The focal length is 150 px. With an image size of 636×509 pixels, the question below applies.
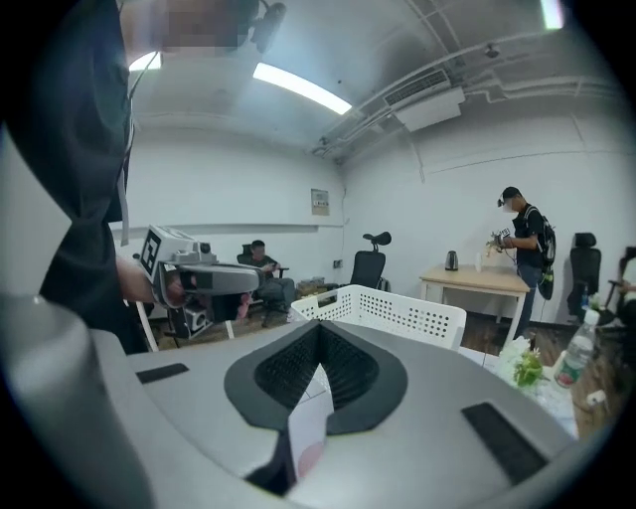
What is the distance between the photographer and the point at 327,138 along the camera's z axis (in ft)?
8.154

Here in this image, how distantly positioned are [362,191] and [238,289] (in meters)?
3.305

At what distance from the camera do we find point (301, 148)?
9.375 feet

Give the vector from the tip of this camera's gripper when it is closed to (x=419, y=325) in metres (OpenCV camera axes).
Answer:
(0.272, 0.147, 0.227)

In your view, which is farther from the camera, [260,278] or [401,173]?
[401,173]

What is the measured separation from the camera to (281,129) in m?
2.272

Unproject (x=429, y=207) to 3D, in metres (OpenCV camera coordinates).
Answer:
(1.695, -0.666, 1.989)

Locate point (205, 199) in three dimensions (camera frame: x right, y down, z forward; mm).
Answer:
(-1799, -800, 1968)

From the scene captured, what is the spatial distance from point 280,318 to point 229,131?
332.6cm

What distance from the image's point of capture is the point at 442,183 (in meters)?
1.776

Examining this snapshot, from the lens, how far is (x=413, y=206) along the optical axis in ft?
7.213

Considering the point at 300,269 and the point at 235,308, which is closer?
the point at 235,308

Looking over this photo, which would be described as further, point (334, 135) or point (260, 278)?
point (334, 135)

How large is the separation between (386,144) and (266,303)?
3526mm

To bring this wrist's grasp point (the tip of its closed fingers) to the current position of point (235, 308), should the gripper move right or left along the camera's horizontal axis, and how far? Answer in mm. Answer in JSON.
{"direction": "left", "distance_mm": 118}

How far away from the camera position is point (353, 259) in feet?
11.022

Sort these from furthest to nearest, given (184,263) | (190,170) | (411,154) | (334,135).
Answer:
(334,135), (411,154), (190,170), (184,263)

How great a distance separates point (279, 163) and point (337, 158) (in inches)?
60.28

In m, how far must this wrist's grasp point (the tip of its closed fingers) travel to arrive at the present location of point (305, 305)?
0.314

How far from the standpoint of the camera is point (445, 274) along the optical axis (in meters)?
1.285

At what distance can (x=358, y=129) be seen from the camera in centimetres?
221.3

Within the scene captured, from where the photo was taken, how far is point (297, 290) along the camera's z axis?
110.20 inches

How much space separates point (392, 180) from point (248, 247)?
2.707 m

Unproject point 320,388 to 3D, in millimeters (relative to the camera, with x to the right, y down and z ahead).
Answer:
(1, 356, 310)

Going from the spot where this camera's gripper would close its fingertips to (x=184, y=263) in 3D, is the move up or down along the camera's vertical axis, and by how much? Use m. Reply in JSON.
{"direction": "up", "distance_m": 0.035}

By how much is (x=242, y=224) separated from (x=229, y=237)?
1.037ft

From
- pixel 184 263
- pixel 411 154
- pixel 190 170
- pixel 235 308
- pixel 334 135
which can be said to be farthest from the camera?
pixel 334 135
